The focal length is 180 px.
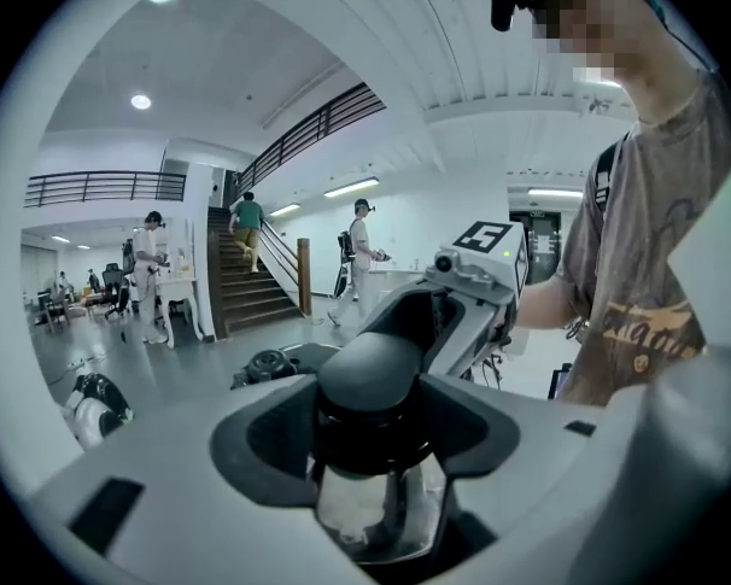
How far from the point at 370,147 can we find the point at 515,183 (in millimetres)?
2793

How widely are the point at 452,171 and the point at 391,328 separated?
11.056 ft

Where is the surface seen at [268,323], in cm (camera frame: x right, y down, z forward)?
(-142.7, 46.8, 247.5)

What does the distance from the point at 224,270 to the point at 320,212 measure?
2.464 metres

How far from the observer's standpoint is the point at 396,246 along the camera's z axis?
3.236 m

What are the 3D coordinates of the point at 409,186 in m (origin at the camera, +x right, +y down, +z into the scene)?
(0.787, -1.898, 2.910)

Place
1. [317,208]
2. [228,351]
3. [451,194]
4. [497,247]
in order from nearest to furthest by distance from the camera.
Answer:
[497,247] < [228,351] < [451,194] < [317,208]

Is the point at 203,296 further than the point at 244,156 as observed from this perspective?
No

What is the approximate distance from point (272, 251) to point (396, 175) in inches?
111.40

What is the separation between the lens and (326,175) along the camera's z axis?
2879 millimetres

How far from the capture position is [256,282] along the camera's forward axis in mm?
2969

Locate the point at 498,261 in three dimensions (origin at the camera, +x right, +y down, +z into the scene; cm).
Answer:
(11.8, -2.7, 13.9)

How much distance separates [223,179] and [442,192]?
729.8cm

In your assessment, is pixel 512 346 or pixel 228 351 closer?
pixel 228 351

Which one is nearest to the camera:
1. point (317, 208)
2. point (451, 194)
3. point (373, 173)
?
point (451, 194)

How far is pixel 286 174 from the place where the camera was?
9.696 ft

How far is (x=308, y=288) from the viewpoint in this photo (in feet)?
9.544

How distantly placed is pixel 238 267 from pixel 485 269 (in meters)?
3.910

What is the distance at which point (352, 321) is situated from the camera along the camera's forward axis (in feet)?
9.166

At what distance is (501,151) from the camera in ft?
6.144

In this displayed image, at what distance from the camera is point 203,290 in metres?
1.647

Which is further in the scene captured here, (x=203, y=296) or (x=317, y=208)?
(x=317, y=208)

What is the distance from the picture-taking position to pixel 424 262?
300.8 cm
